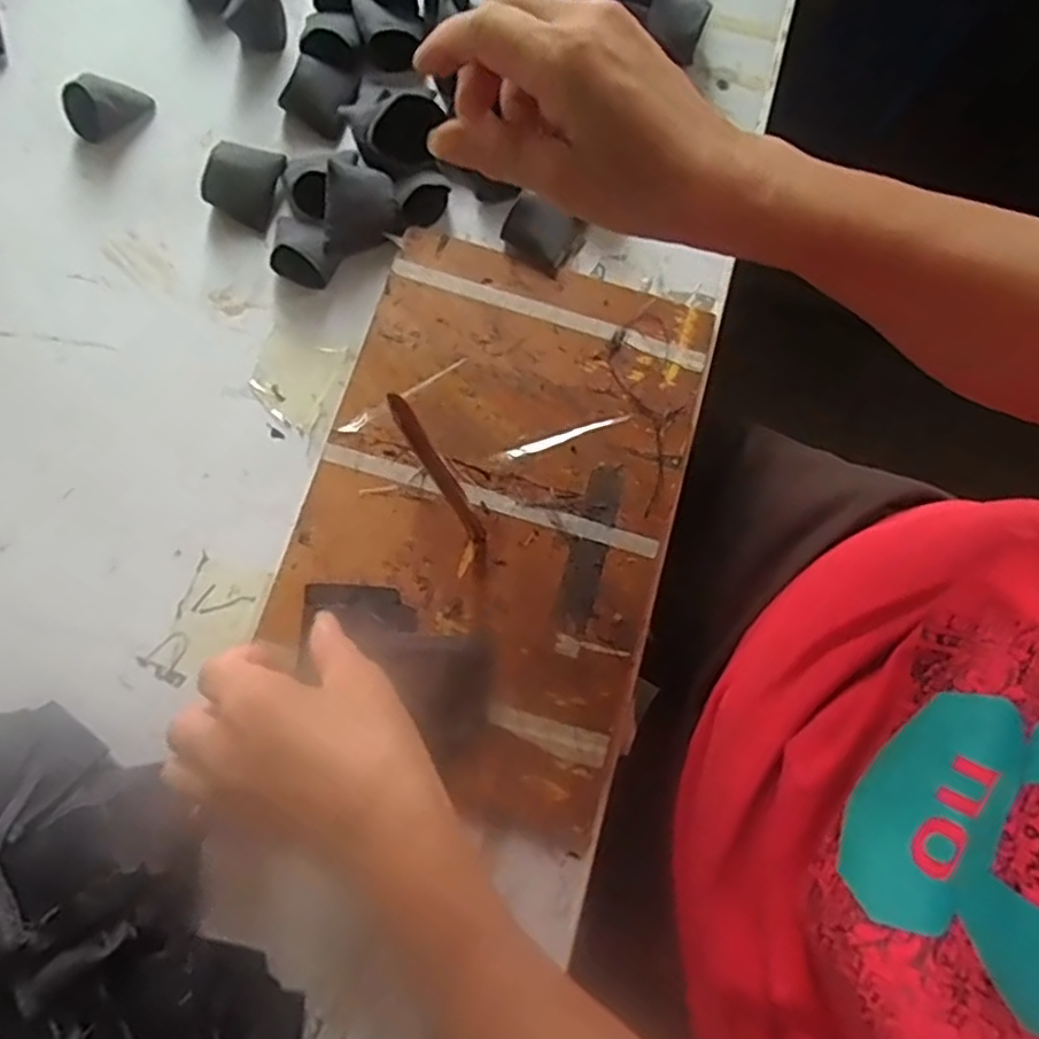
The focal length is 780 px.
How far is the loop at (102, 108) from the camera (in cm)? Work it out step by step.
Edge pixels: (62, 106), (156, 106)
Physical span ≈ 5.3 cm
Span in pixels = 156 - 62 = 94 px
Distance = focal length · physical span / span in pixels = 780 · 5.3 / 94 = 44.0 cm
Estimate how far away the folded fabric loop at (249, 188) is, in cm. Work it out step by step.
Edge pixels: (254, 147), (234, 222)
Physical span ≈ 4.3 cm
Span in pixels = √((254 - 234)² + (222 - 147)²) = 78 px
Distance = focal length · physical span / span in pixels = 780 · 4.3 / 78 = 43.0 cm
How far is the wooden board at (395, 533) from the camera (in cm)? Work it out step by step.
Edge pixels: (643, 291), (463, 811)
Physical span ≈ 27.9 cm
Span in pixels = √((643 - 463)² + (811 - 291)²) = 550 px
Distance = focal length · physical span / span in pixels = 780 · 27.9 / 550 = 39.6 cm
